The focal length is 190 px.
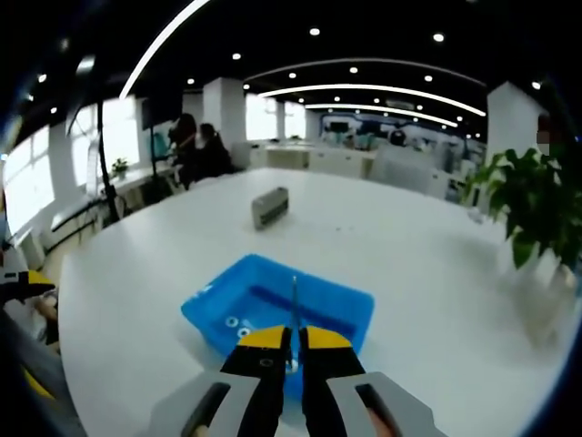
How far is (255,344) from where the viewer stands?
0.256 feet

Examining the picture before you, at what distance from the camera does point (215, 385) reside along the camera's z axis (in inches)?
1.82

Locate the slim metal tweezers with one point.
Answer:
(293,301)

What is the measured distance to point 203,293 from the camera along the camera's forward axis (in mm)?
188

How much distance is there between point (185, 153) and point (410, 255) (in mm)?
2275

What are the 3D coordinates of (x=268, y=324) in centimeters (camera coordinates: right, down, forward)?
(-3.0, 11.2, 21.0)

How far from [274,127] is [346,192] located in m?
5.251

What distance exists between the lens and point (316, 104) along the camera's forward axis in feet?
15.333

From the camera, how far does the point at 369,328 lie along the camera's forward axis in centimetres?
20.2

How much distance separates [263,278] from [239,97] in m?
3.937

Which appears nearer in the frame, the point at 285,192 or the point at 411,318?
the point at 411,318

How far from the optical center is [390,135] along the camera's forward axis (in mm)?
3956

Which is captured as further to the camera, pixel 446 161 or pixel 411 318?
pixel 446 161

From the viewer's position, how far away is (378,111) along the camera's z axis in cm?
406.6

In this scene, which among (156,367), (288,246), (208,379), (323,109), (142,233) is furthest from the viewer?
(323,109)

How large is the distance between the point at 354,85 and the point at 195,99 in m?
3.565

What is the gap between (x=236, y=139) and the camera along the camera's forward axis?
3372mm

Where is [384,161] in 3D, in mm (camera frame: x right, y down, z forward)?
(674, -517, 1253)
